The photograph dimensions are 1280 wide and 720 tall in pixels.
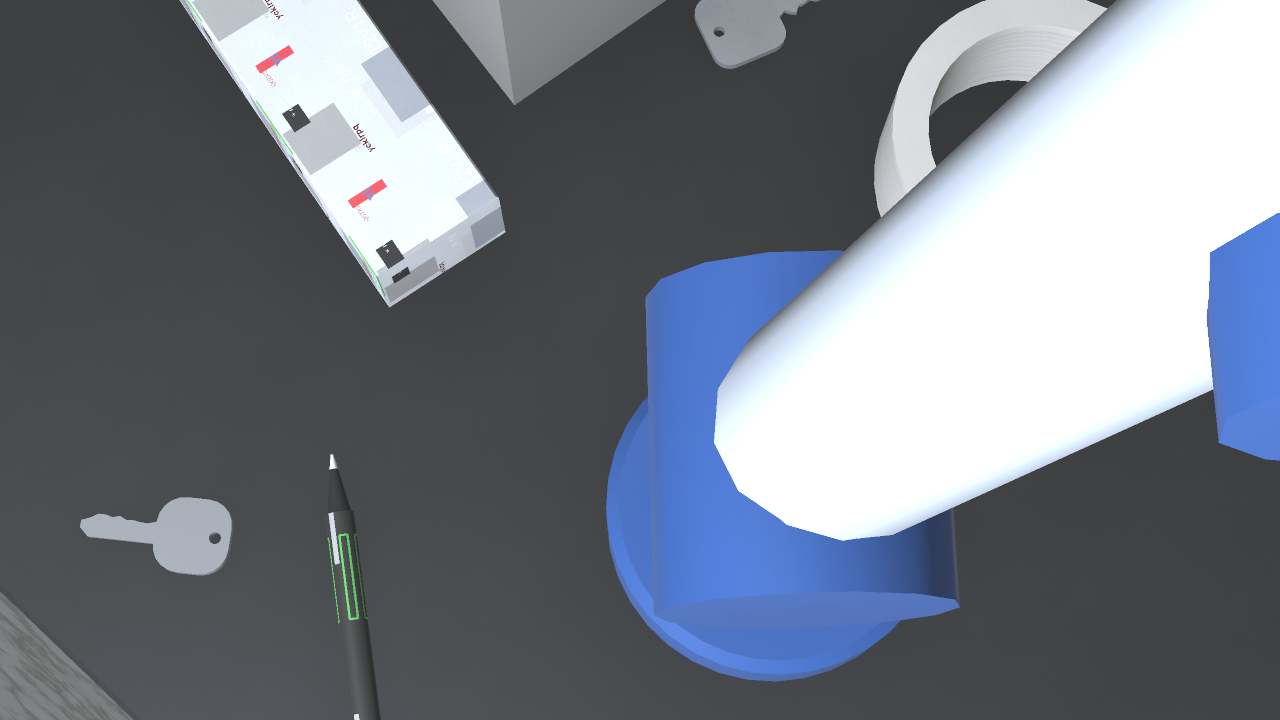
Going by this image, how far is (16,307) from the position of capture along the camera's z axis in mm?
667

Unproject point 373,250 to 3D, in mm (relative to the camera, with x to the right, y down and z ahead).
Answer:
(-87, -36, 633)

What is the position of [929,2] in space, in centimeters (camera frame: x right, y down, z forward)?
(10.5, -12.9, 69.8)

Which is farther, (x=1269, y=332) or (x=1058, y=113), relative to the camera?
(x=1058, y=113)

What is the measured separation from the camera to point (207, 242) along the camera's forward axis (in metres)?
0.67

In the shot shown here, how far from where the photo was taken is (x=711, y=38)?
2.264ft

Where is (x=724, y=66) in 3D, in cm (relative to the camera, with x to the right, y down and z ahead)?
(3.0, -10.5, 69.0)

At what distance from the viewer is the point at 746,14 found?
693mm

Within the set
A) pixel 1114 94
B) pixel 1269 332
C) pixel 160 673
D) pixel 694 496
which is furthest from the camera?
pixel 160 673

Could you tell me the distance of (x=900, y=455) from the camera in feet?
1.34

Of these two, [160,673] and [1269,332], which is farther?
[160,673]

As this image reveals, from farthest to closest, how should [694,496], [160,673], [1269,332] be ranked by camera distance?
1. [160,673]
2. [694,496]
3. [1269,332]

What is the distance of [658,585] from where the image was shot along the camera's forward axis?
520 millimetres

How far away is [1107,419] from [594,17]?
0.35 m

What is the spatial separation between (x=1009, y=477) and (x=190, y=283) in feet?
1.15

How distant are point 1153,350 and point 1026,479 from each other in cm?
34.9

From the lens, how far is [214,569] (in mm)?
643

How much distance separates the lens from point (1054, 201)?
0.31m

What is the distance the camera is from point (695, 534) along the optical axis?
50.2cm

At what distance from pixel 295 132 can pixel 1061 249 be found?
385 millimetres

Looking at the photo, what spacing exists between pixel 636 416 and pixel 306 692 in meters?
0.14

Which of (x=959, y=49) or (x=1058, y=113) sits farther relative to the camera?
(x=959, y=49)

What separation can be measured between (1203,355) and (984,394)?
5.8 centimetres
